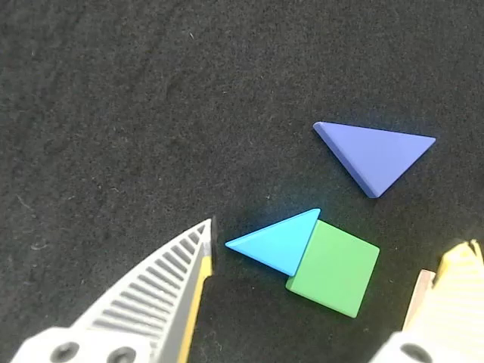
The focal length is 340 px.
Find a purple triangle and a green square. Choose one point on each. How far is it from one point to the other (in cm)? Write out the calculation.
Purple triangle: at (376, 155), depth ≈ 16.8 cm
Green square: at (333, 266), depth ≈ 15.7 cm
Difference across the image ≈ 5.7 cm
Depth difference = 16.8 - 15.7 = 1.1 cm
Total distance = √(difference across the image² + depth difference²) = √(5.7² + 1.1²) = 5.8 cm
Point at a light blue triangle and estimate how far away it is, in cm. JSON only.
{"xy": [276, 242], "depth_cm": 15.3}
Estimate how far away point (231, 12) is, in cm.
16.8
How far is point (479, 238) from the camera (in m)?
0.184
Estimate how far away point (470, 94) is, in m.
0.190
